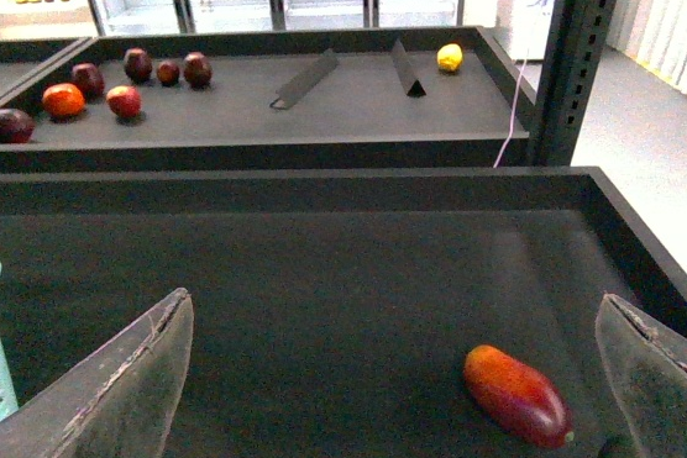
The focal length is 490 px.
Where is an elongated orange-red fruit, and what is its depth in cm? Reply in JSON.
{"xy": [514, 391], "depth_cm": 47.3}
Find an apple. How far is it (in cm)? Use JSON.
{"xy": [124, 100], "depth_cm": 110.3}
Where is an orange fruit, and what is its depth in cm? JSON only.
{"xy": [63, 100], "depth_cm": 111.2}
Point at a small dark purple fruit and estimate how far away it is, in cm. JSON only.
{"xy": [9, 126], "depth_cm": 99.5}
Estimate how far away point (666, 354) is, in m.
0.080
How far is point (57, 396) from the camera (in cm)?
7.0
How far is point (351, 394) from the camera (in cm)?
53.1
